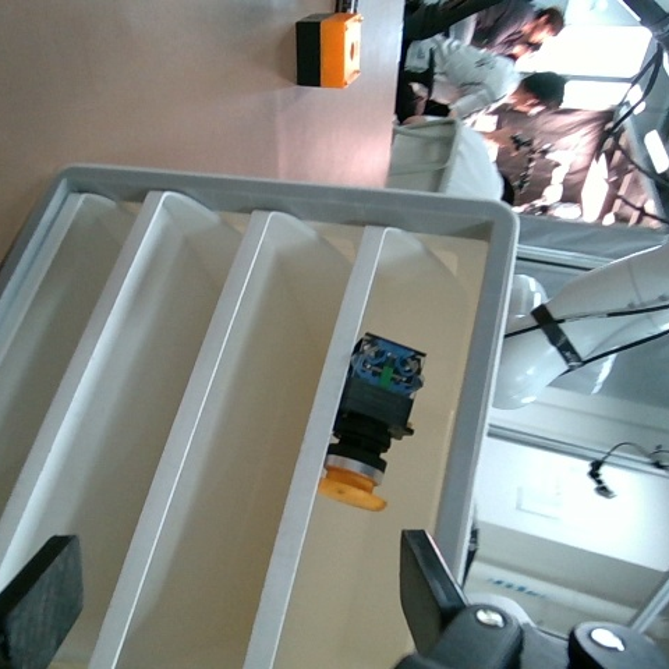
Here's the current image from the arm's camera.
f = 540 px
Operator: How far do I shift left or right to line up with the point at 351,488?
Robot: Right: 43mm.
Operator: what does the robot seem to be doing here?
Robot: picking a part from a bin
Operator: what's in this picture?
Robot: a gripper is over a grey tray with long slots, one holding a switch-like part with an orange-yellow knob, with a robot arm and some people in the background.
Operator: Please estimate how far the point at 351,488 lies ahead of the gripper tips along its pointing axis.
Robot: 77mm.
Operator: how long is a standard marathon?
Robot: a marathon is about 42.2 kilometres long.
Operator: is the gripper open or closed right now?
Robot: open
